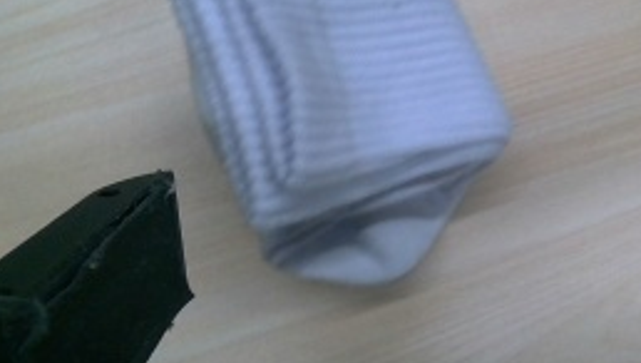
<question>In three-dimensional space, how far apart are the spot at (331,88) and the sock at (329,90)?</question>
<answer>1 millimetre</answer>
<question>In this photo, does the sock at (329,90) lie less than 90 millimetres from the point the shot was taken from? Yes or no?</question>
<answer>no</answer>
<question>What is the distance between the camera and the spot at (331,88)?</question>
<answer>124 millimetres</answer>
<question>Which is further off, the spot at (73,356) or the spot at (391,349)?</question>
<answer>the spot at (391,349)</answer>
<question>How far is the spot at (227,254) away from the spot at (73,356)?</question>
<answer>103 millimetres</answer>
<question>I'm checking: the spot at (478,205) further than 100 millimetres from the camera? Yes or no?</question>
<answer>yes</answer>
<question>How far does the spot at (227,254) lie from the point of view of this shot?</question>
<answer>171 millimetres</answer>
